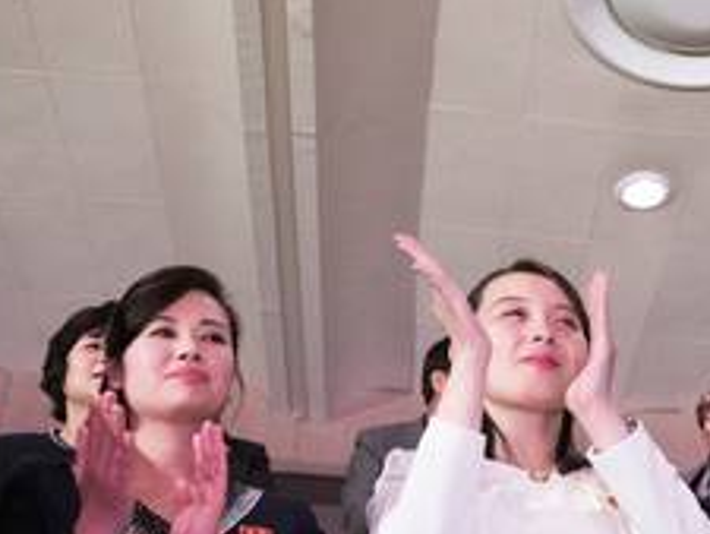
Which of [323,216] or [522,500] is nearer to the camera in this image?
[522,500]

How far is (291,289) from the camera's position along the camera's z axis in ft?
15.7

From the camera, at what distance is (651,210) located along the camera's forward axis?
446cm

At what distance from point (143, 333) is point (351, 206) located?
2.95m

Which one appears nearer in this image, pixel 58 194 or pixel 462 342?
pixel 462 342

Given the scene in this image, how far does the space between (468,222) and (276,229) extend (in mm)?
705

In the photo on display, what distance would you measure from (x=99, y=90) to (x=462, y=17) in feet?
4.00

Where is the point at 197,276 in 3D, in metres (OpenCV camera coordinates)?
(-0.20, 0.02, 1.66)

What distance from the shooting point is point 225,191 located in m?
4.51

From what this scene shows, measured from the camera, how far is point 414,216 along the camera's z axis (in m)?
4.55

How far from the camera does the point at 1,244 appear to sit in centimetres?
498

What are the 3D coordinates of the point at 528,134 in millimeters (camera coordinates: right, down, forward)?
(596, -454, 4202)

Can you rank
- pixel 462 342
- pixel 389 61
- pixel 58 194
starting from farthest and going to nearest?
pixel 58 194 → pixel 389 61 → pixel 462 342

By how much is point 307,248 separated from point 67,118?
0.88 meters

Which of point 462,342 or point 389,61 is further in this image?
point 389,61

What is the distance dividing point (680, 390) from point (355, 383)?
4.91 ft

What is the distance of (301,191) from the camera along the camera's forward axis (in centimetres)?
424

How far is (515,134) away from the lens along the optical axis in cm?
421

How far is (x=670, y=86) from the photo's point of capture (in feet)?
12.8

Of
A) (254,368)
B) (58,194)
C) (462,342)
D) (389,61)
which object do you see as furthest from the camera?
(254,368)

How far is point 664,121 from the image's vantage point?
408 cm

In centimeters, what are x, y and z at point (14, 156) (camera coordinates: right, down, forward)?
(-114, -36, 453)

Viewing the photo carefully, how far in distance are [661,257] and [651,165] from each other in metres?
0.54
